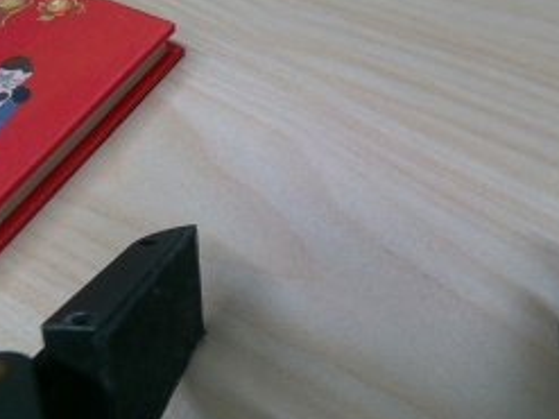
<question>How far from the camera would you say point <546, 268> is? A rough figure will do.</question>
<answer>10 centimetres</answer>
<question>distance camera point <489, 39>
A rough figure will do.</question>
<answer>14 centimetres</answer>
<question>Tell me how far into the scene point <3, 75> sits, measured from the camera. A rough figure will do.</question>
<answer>13 centimetres</answer>
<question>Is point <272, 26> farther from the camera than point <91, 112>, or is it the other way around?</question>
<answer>Point <272, 26></answer>
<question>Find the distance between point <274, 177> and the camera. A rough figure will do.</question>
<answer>12 centimetres</answer>
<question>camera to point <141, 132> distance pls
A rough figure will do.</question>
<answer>13 centimetres</answer>
